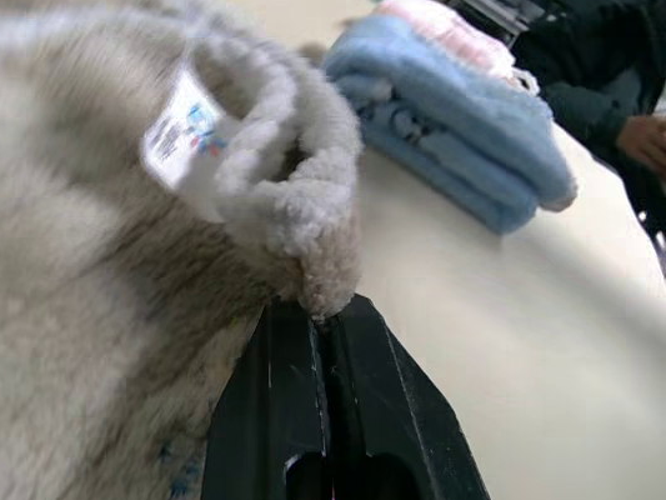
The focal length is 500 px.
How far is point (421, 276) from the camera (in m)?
0.199
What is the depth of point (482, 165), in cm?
26.0
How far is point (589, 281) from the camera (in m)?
0.286
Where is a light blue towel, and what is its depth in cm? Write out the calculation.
Pixel: (454, 119)
Endpoints: (337, 40), (570, 203)
Size in pixels = √((570 - 337)² + (203 - 40)²) = 284 px
Physical size ≈ 15.3 cm
Distance = focal length × physical size / size in pixels = 500 × 15.3 / 284 = 26.9 cm
